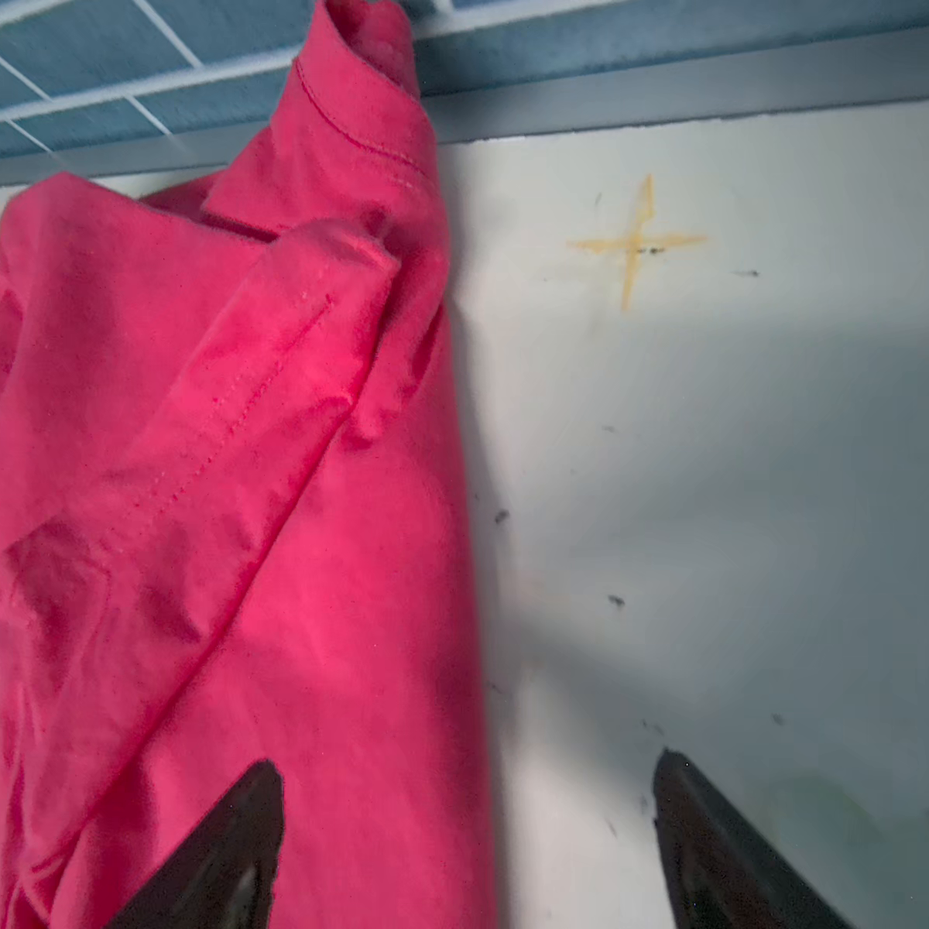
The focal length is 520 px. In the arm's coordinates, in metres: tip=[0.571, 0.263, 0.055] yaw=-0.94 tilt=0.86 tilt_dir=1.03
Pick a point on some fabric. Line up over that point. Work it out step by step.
Fabric: at (222, 566)
Where the gripper would land: (508, 751)
Error right in the image ~ -0.076 m
Error up in the image ~ 0.043 m
Image right, in the arm's axes = (cos(yaw), sin(yaw)) = (cos(-0.94), sin(-0.94)) = (0.590, -0.808)
Image up, in the arm's axes = (-sin(yaw), cos(yaw)) = (0.808, 0.590)
Move = error right * image right + error up * image up = -0.076 * (0.590, -0.808) + 0.043 * (0.808, 0.590) = (-0.010, 0.087) m
Target = tip + move = (0.571, 0.263) + (-0.010, 0.087) = (0.561, 0.350) m
Length of the move = sqrt((-0.010)**2 + 0.087**2) = 0.088 m
Already lined up (within 0.02 m)? 0.088 >= 0.02, so no
